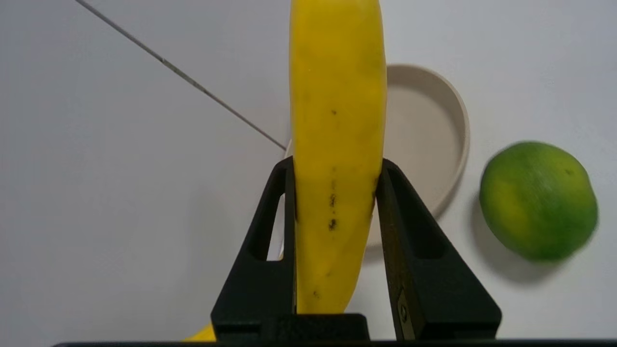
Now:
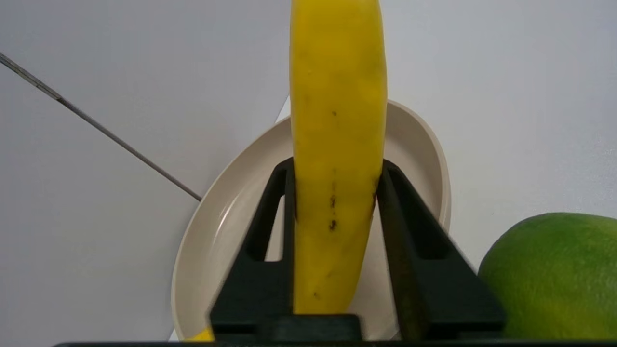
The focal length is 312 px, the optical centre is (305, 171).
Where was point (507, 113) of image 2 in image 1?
[504, 67]
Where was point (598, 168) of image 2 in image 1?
[556, 102]
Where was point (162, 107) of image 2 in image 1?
[252, 83]
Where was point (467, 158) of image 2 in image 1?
[477, 101]
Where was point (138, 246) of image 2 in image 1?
[250, 184]
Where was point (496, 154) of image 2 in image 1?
[496, 97]
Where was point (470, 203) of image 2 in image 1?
[480, 130]
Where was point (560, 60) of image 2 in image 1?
[541, 25]
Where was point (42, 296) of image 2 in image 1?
[206, 218]
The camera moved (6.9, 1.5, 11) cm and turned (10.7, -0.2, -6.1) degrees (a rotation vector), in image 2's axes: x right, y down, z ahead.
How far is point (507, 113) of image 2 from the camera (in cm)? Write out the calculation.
In image 1: (504, 67)
Lens distortion: small
With the camera's turn undone = (504, 67) rotated by (-10.7, 0.2, 6.1) degrees = (505, 149)
Shift in y = 149 - 113 = 36 px
Pixels from centre = 149 - 171 = -22 px
Depth = (focal length * move down - pixels from centre * move ahead) / shift = (312 * 1.5 - (-22) * 11) / 36 = (468 - (-242)) / 36 = 710 / 36 = 19.7 cm
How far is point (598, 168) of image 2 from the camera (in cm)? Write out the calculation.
In image 1: (556, 102)
Lens distortion: small
With the camera's turn undone = (556, 102) rotated by (-10.7, 0.2, 6.1) degrees = (557, 188)
Shift in x = 557 - 598 = -41 px
Pixels from centre = 557 - 305 = 252 px
Depth = (focal length * move right - pixels from centre * move ahead) / shift = (312 * 6.9 - 252 * 11) / (-41) = (2152.8 - 2772) / (-41) = -619.2 / (-41) = 15.1 cm
